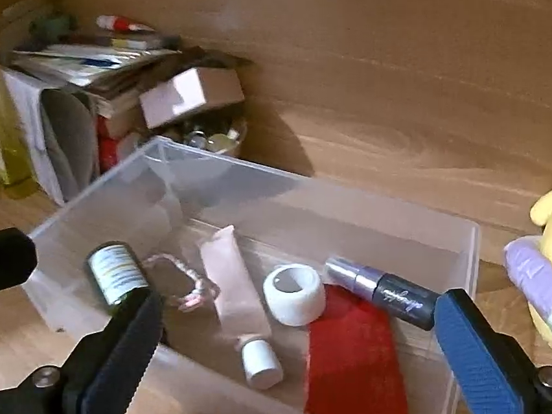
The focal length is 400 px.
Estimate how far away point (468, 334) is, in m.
0.089
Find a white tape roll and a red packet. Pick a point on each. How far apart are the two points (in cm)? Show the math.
White tape roll: pixel (294, 291), depth ≈ 26.9 cm
Red packet: pixel (355, 385), depth ≈ 20.3 cm
Difference across the image ≈ 5.2 cm
Depth difference = 26.9 − 20.3 = 6.6 cm
Distance = √(difference across the image² + depth difference²) = √(5.2² + 6.6²) = 8.4 cm
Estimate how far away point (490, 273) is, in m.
0.305
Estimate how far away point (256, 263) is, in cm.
31.1
